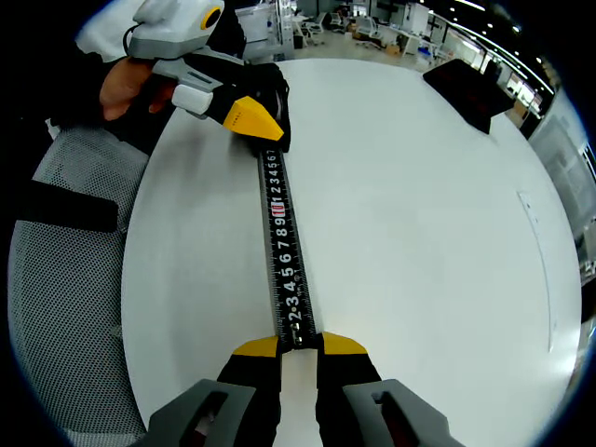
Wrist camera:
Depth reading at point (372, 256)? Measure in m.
0.141 metres
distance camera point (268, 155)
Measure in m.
0.169 metres
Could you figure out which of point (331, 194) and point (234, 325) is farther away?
point (331, 194)
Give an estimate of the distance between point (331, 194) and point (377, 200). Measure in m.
0.040 metres
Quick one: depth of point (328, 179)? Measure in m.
0.168 metres
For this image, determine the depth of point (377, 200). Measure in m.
0.158 metres
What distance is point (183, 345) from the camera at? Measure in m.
0.122 metres
